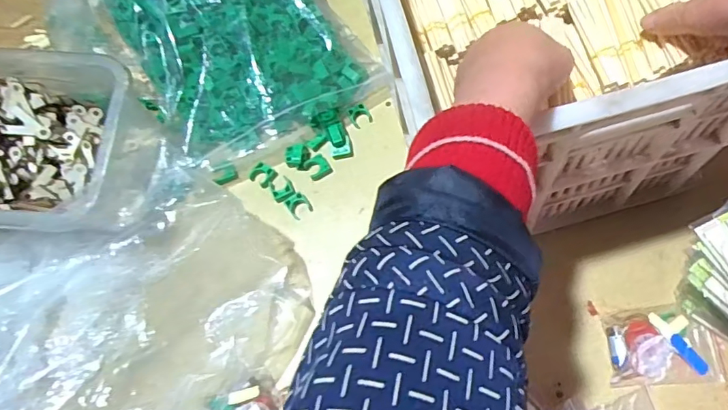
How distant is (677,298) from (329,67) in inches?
18.32

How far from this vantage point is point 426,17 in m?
0.440

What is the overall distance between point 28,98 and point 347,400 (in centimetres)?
57.4

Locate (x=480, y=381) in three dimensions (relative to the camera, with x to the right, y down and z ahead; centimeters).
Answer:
(4.2, 6.2, 17.8)

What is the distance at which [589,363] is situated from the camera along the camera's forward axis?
490 mm

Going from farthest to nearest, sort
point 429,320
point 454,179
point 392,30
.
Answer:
point 392,30
point 454,179
point 429,320

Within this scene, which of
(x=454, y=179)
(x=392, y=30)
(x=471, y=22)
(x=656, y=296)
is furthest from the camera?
(x=656, y=296)

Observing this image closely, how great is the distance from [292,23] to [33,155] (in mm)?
317

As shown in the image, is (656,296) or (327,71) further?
(327,71)

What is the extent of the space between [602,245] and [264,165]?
1.301 ft

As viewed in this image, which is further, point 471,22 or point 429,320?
point 471,22

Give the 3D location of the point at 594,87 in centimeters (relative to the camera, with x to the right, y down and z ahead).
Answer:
(18.4, -9.3, 38.0)

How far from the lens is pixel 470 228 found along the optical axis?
204 mm

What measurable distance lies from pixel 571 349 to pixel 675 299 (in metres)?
0.121

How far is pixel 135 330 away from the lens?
18.37 inches

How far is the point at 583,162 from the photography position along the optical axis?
0.424 m

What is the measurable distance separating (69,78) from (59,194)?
12.8cm

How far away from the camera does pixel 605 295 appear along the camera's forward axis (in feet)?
1.677

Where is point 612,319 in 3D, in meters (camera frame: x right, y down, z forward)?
(0.258, 0.118, 0.501)

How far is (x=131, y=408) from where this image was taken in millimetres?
451

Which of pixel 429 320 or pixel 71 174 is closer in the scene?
pixel 429 320

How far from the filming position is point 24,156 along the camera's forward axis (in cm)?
59.2

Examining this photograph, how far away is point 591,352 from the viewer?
494mm
